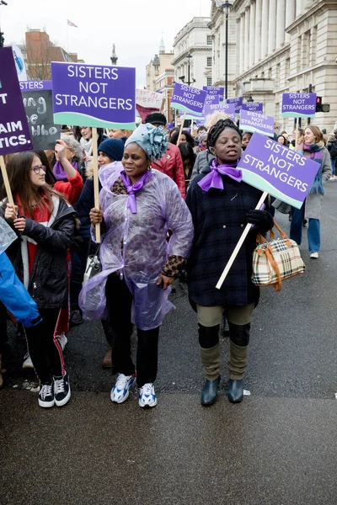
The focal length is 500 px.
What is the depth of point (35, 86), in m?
5.82
